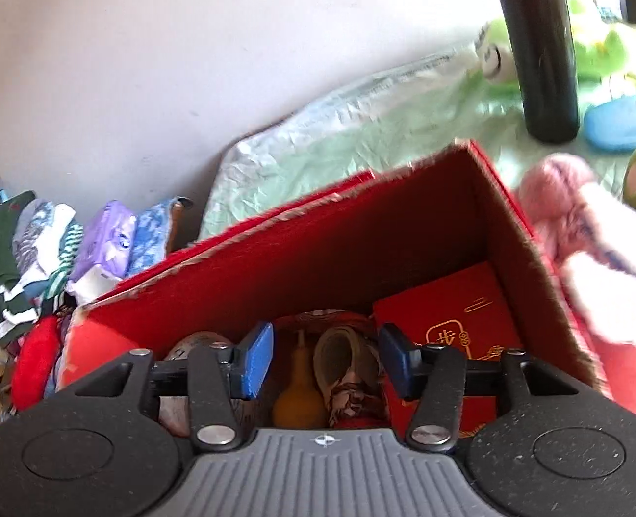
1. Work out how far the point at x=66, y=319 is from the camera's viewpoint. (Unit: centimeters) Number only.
47.0
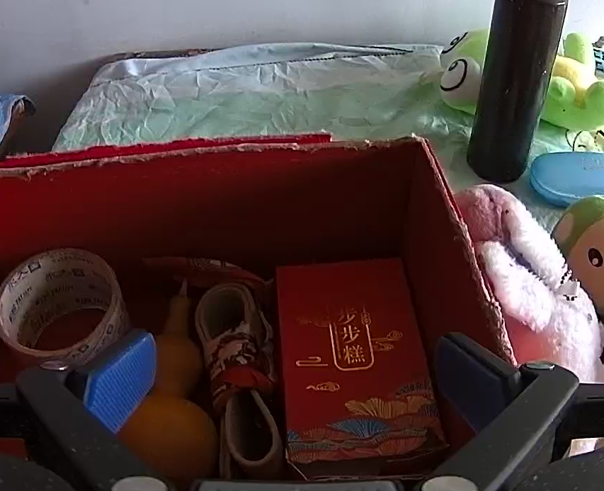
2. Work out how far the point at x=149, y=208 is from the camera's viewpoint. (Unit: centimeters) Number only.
29.4
